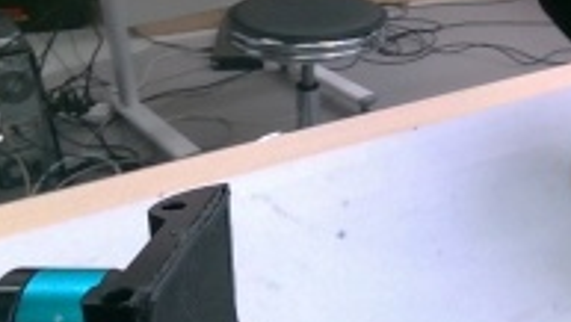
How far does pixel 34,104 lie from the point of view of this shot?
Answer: 1.59 meters.
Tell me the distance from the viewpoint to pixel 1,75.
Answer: 1.53 meters.
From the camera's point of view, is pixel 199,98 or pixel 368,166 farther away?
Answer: Pixel 199,98.
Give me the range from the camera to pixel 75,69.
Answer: 2.28 meters.
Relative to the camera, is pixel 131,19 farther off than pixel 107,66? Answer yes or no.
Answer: No.
